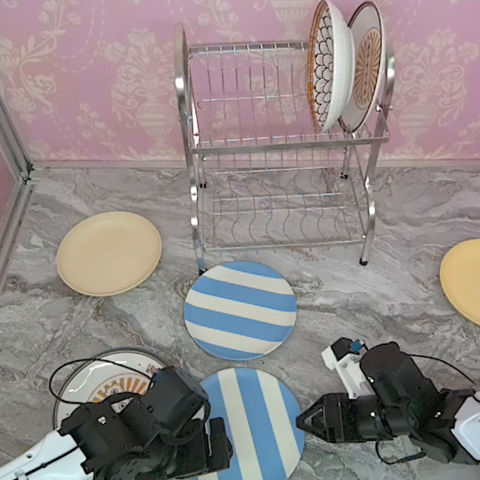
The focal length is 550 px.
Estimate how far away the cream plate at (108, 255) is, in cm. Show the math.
Endpoints: (55, 255), (162, 255)
Actual span ≈ 21.1 cm
Apparent span = 162 - 55 = 107 px
Depth = focal length * actual span / apparent span = 550 * 21.1 / 107 = 108.5 cm
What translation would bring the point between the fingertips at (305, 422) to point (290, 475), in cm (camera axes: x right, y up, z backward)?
-2.6, -6.2, 4.2
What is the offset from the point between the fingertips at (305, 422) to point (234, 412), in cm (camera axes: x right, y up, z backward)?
-11.2, 0.5, -2.7
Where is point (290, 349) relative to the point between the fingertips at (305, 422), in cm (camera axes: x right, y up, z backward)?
-1.7, 9.0, -9.5
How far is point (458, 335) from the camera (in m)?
0.973
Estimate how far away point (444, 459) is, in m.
0.659
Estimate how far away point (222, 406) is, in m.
0.885
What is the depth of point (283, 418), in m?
0.871
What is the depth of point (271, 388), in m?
0.911
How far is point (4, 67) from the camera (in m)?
1.082
